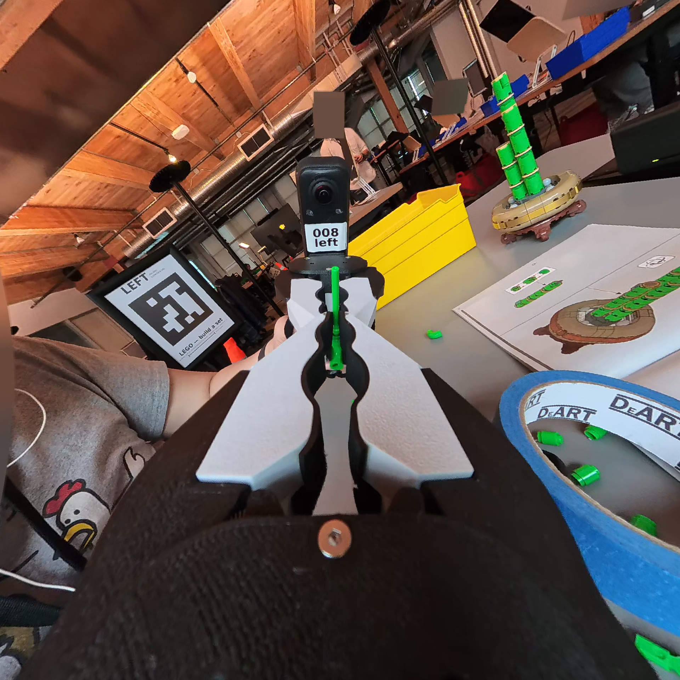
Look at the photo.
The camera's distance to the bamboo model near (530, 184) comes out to 0.4 m.
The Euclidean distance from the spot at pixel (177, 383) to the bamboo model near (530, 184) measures 0.5 m.
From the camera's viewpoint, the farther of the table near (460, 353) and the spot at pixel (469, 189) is the spot at pixel (469, 189).
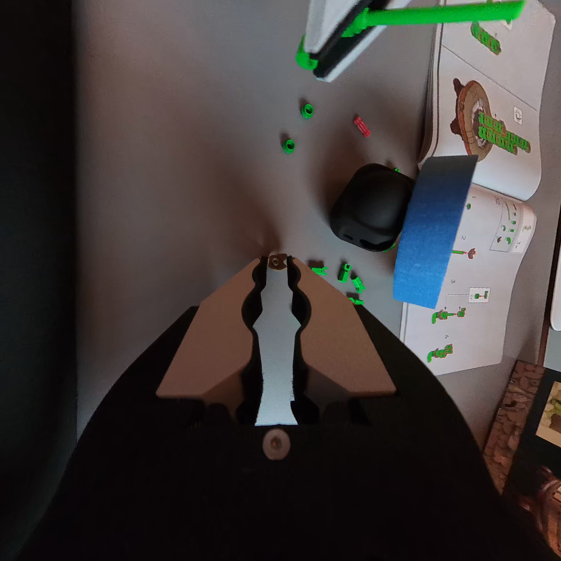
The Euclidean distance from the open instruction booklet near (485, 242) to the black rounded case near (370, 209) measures 0.2 m.
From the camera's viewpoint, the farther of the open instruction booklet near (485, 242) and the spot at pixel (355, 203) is the open instruction booklet near (485, 242).
